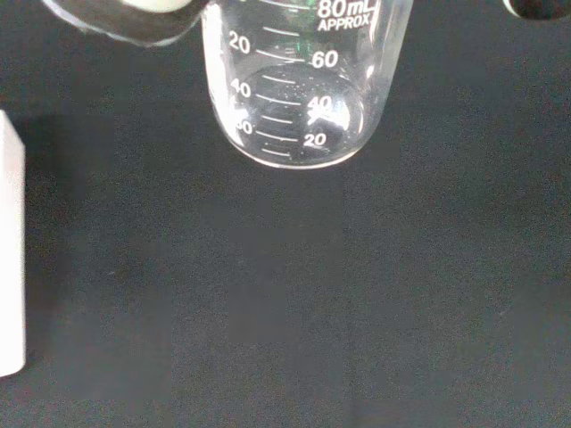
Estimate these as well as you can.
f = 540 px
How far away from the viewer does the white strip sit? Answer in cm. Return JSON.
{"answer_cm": 42.4}
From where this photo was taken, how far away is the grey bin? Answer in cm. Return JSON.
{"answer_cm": null}
